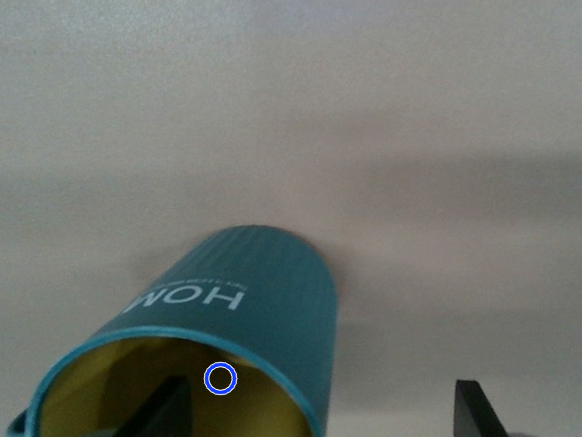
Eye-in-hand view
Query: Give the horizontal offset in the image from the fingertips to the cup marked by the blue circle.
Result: 5.1 centimetres left
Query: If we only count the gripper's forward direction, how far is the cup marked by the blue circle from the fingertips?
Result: 3.9 centimetres
